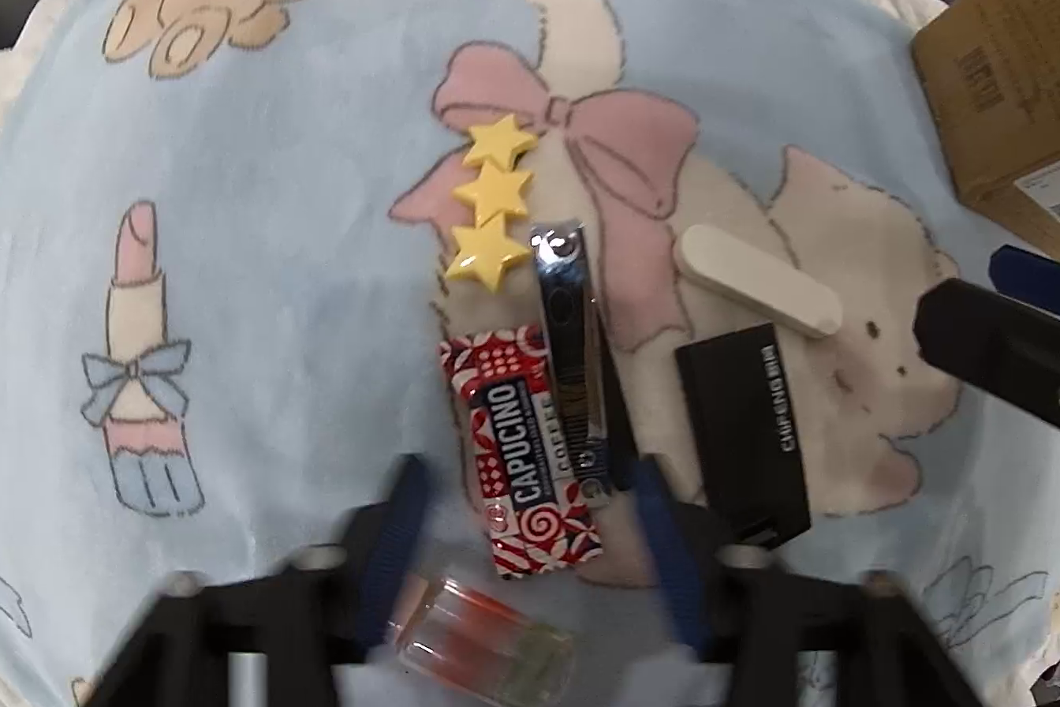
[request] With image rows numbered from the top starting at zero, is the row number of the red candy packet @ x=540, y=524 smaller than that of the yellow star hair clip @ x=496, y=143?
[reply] no
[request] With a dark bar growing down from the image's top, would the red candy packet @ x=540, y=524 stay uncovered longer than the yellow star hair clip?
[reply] yes
